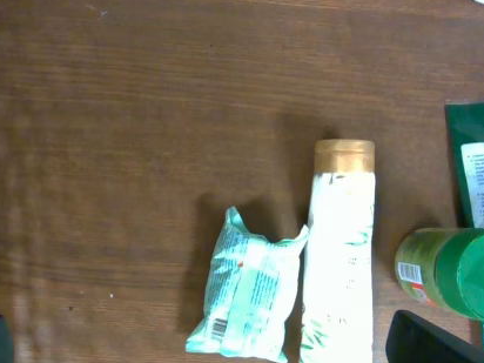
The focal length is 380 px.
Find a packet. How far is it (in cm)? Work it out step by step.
Pixel: (251, 286)
Opposite edges: (236, 355), (255, 234)
Size in pixels = √((255 - 236)² + (355 - 234)²) = 122 px
True size ≈ 10.1 cm
Distance from the camera = focal length · true size / size in pixels = 380 · 10.1 / 122 = 31.5 cm
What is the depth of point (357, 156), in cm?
30.3
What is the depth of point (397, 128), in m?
0.356
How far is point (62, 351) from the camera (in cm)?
32.9
